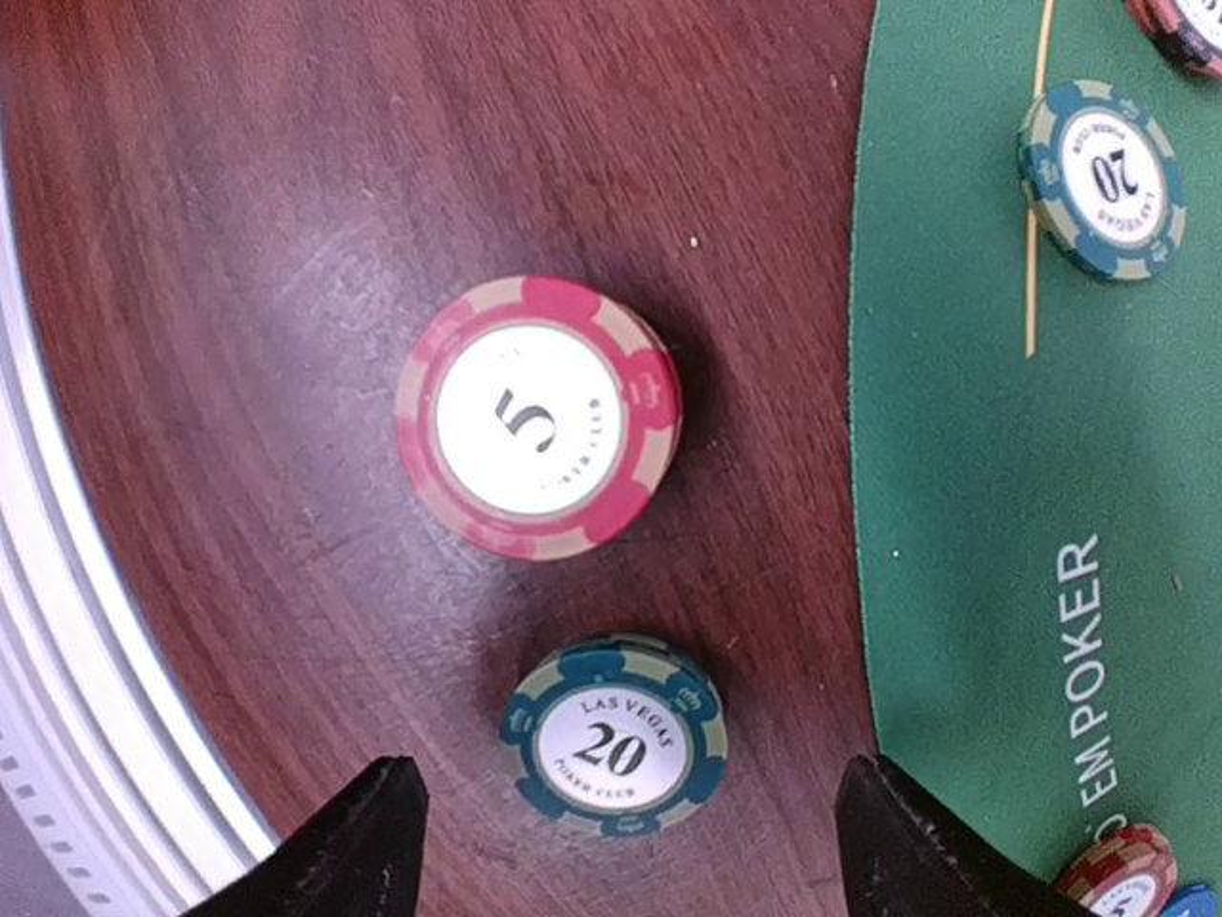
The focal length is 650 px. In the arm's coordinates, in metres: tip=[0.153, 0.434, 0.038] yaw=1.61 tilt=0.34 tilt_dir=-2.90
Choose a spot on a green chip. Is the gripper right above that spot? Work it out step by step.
Green chip: pixel (617, 738)
Going straight down, the gripper lands at: (635, 763)
Gap right in the picture ~ -0.003 m
Gap up in the picture ~ 0.005 m
Picture right, in the arm's axes = (cos(yaw), sin(yaw)) = (cos(1.61), sin(1.61)) = (-0.039, 0.999)
Picture up, in the arm's axes = (-sin(yaw), cos(yaw)) = (-0.999, -0.039)
Move = gap right * picture right + gap up * picture up = -0.003 * (-0.039, 0.999) + 0.005 * (-0.999, -0.039) = (-0.005, -0.003) m
New position = tip + move = (0.153, 0.434) + (-0.005, -0.003) = (0.148, 0.431) m
Length of the move = sqrt((-0.005)**2 + (-0.003)**2) = 0.006 m
Lined up (within 0.02 m)? 0.006 < 0.02, so yes
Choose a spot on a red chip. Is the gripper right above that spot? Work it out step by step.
Red chip: pixel (539, 417)
Going straight down, the gripper lands at: (635, 763)
Gap right in the picture ~ -0.012 m
Gap up in the picture ~ 0.060 m
Picture right, in the arm's axes = (cos(yaw), sin(yaw)) = (cos(1.61), sin(1.61)) = (-0.039, 0.999)
Picture up, in the arm's axes = (-sin(yaw), cos(yaw)) = (-0.999, -0.039)
Move = gap right * picture right + gap up * picture up = -0.012 * (-0.039, 0.999) + 0.060 * (-0.999, -0.039) = (-0.059, -0.014) m
New position = tip + move = (0.153, 0.434) + (-0.059, -0.014) = (0.094, 0.420) m
Length of the move = sqrt((-0.059)**2 + (-0.014)**2) = 0.061 m
Lined up (within 0.02 m)? 0.061 >= 0.02, so no
